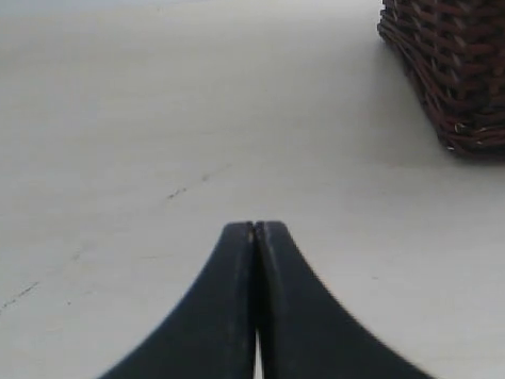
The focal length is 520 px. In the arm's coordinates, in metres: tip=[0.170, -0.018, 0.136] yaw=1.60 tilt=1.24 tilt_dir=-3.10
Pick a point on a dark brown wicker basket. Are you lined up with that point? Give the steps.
Dark brown wicker basket: at (486, 21)
Spot straight below the gripper: below the picture
Gap right in the picture ≈ 0.153 m
Gap up in the picture ≈ 0.242 m
Picture right, in the arm's axes = (cos(yaw), sin(yaw)) = (cos(1.60), sin(1.60)) = (-0.029, 1.000)
Picture up, in the arm's axes = (-sin(yaw), cos(yaw)) = (-1.000, -0.029)
Move = gap right · picture right + gap up · picture up = 0.153 · (-0.029, 1.000) + 0.242 · (-1.000, -0.029) = (-0.246, 0.146) m
Goal = tip + move = (0.170, -0.018) + (-0.246, 0.146) = (-0.076, 0.128) m
Length of the move = √((-0.246)² + 0.146²) = 0.286 m
Lined up (within 0.02 m)? 0.286 ≥ 0.02, so no
